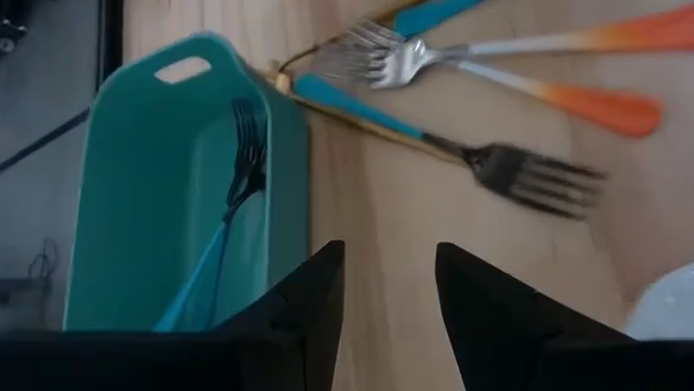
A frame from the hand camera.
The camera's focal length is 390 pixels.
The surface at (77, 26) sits 104.4 in from the camera.
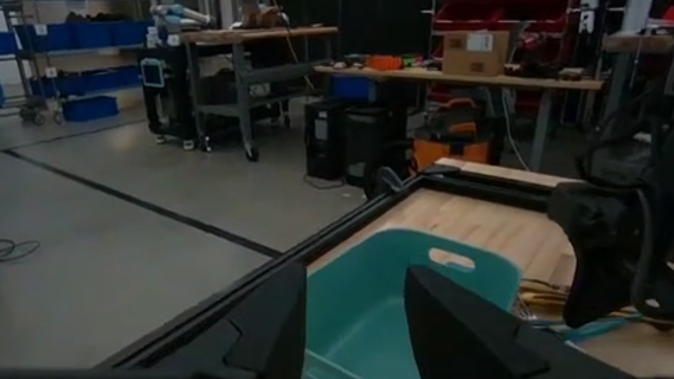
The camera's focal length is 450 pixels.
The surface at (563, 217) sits 15.0 in from the camera.
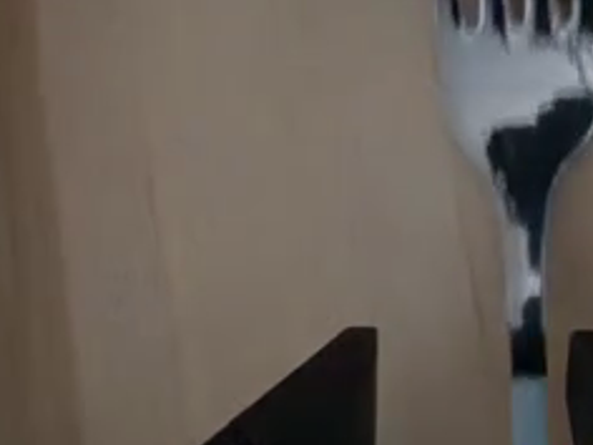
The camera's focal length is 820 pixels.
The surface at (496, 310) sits 4.7 in from the camera.
